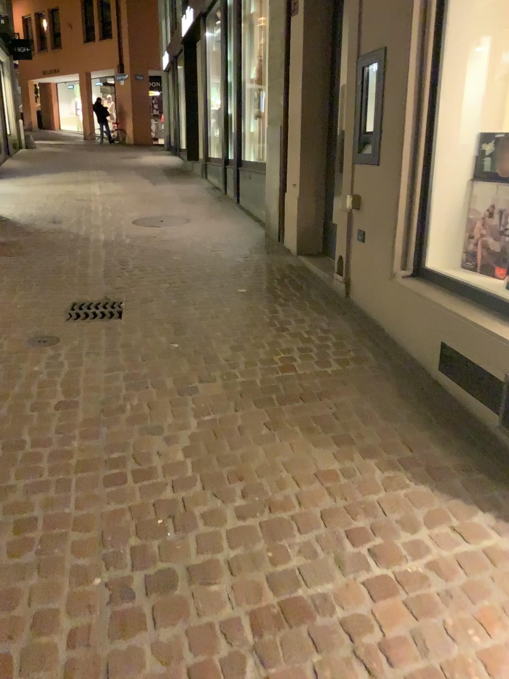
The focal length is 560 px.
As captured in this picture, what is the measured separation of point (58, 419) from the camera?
253 centimetres

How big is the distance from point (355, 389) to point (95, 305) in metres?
2.08

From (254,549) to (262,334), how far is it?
1811mm

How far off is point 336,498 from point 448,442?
0.61 metres

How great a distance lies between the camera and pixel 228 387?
283cm

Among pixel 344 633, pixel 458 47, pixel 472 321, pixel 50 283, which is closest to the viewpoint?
pixel 344 633

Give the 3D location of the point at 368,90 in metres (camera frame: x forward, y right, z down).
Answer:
(3.55, 0.73, -1.53)

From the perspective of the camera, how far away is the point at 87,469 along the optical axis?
7.18ft

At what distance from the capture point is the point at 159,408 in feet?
8.64

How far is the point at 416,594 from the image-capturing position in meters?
1.61

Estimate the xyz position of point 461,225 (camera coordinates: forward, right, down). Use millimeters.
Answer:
(3270, 1211, -621)

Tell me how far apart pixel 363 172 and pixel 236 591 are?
9.37 feet

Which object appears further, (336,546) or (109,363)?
(109,363)

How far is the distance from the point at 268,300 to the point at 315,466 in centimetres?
201

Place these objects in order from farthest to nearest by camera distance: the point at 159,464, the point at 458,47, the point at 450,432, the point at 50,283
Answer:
1. the point at 50,283
2. the point at 458,47
3. the point at 450,432
4. the point at 159,464

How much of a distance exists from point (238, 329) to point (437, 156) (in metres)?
1.54

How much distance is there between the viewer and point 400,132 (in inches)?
125

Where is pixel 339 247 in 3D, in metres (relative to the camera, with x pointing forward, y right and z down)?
(4.14, 0.63, -0.63)

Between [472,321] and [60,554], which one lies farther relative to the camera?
[472,321]

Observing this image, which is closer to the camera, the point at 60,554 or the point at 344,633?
the point at 344,633

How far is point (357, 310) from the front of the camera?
12.6 ft

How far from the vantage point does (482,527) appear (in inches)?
72.9

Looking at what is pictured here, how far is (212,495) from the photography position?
205 centimetres
